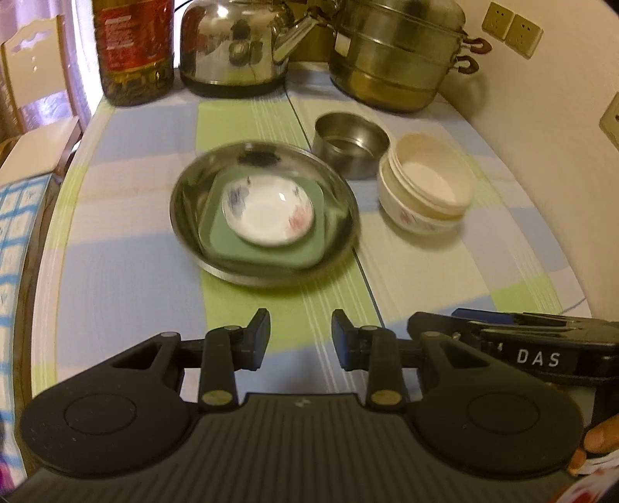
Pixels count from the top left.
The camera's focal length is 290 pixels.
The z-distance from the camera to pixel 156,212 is 0.320 m.
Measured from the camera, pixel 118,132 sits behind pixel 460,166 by 0.065 m.
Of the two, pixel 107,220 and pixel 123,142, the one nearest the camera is pixel 107,220.
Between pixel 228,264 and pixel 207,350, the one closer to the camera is pixel 207,350.
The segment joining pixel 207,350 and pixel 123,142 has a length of 0.442 m.
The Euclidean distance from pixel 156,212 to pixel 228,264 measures 0.126 m.
